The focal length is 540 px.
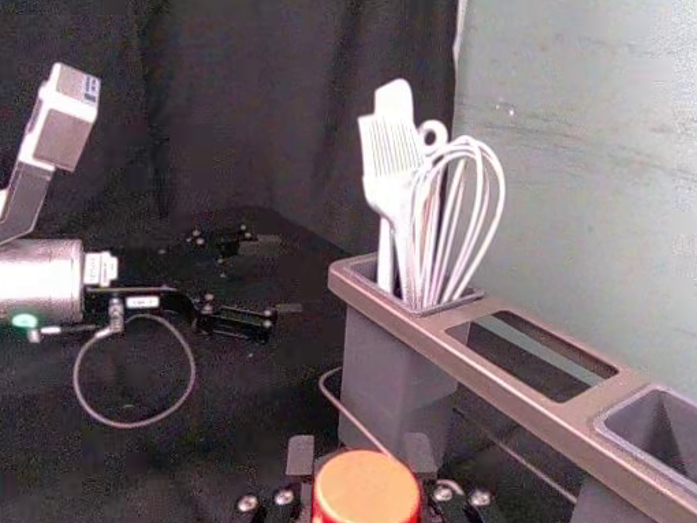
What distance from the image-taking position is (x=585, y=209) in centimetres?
79.4

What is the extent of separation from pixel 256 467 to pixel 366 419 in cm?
11.0

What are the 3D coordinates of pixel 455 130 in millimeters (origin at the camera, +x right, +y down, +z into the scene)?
(186, -229, 944)

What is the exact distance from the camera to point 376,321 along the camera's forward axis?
27.9 centimetres

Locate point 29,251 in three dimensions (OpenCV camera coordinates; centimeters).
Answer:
(-20.2, -0.6, 32.9)

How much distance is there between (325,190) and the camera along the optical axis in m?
0.948

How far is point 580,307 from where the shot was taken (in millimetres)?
836

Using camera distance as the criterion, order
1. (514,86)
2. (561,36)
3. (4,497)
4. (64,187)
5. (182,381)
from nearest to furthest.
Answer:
(4,497), (182,381), (64,187), (561,36), (514,86)

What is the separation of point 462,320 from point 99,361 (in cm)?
35.2

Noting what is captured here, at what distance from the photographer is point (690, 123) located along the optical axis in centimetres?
66.8

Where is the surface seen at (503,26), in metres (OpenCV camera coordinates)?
(0.237, -0.360, 0.828)

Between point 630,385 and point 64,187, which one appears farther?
point 64,187

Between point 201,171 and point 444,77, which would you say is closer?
point 201,171

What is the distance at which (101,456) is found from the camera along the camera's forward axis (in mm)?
371

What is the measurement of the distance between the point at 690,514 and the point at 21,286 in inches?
13.71

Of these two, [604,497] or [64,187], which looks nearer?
[604,497]

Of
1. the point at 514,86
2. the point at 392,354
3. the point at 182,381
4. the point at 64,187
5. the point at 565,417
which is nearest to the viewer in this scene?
the point at 565,417

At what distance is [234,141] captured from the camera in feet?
2.736

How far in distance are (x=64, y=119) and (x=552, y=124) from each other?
71.5 cm

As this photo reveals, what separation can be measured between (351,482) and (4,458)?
0.337 metres

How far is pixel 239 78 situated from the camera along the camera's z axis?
2.602ft

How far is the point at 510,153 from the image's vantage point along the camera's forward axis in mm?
869

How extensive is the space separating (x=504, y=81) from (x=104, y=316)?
70.8 centimetres
